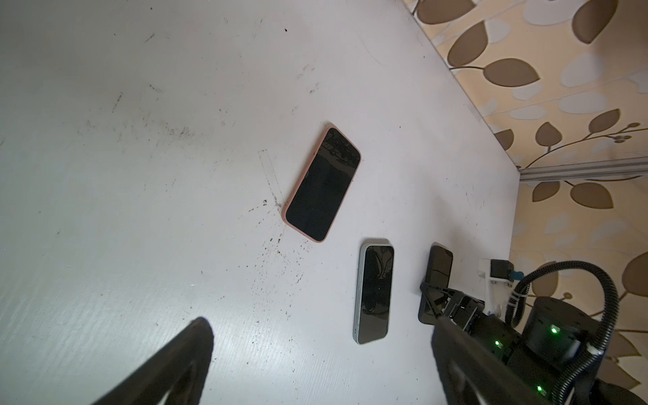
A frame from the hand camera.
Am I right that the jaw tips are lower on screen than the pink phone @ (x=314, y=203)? Yes.
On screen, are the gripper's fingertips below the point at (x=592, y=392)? No.
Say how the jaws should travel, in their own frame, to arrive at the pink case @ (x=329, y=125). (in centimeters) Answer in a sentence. The move is 1.4 cm to the right, 3.3 cm up and 28.9 cm forward.
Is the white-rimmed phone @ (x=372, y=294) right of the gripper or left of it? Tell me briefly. Right, as far as I can tell.
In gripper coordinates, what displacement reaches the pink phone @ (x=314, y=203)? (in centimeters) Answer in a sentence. In the end effector's own frame, reaching the pink phone @ (x=314, y=203) takes a move of 0.9 cm to the left, 5.2 cm down and 21.6 cm forward.
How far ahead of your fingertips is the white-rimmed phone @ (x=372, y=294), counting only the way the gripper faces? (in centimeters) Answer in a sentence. I'd say 20.6 cm.
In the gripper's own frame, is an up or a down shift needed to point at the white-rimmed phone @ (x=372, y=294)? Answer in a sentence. In the gripper frame, pointing straight at the white-rimmed phone @ (x=372, y=294) requires the gripper to move down.
